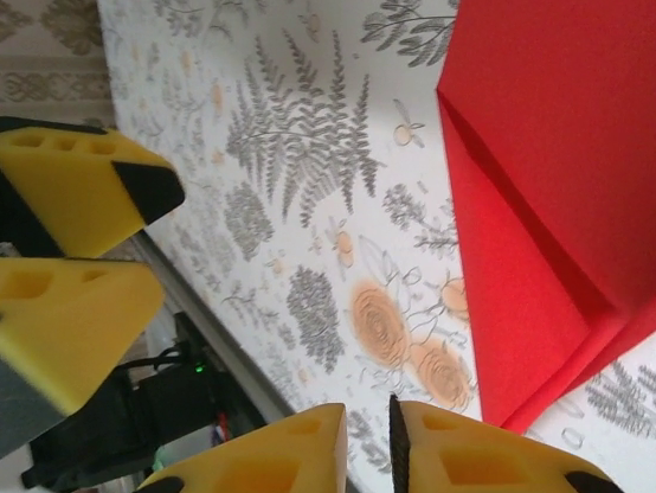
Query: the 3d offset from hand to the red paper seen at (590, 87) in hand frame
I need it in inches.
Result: right: 2.2, up: 2.3, forward: 2.0
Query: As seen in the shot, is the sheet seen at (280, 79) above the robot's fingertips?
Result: yes
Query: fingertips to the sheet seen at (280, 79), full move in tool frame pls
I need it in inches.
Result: left: 1.7, up: 1.9, forward: 7.3
